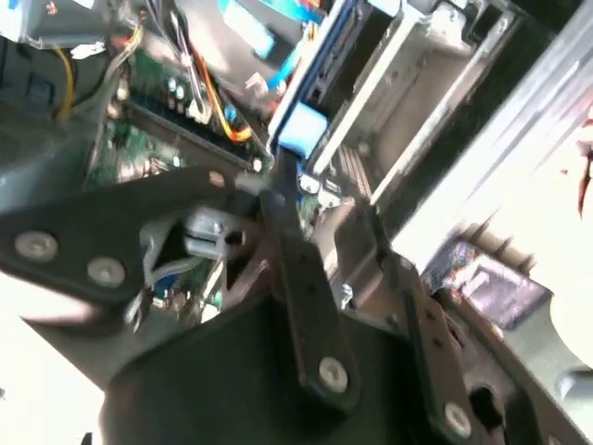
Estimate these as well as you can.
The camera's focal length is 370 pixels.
Q1. I need to know which is nearer the camera, the surface at <43, 105> or the surface at <62, 39>.
A1. the surface at <62, 39>

Q2. Tell me: the surface at <447, 139> or the surface at <564, 60>, which is nearer the camera?
A2. the surface at <447, 139>

Q3. Can you measure the surface at <564, 60> to the surface at <447, 139>, in cm?
A3. 23.9 cm

Q4. Range to the surface at <258, 102>, in cm?
A4. 31.5 cm

Q5. Find the depth of the surface at <372, 73>. (in cm)
A5. 21.2 cm

Q6. What depth does the camera see the surface at <60, 48> at, in cm?
A6. 30.5 cm

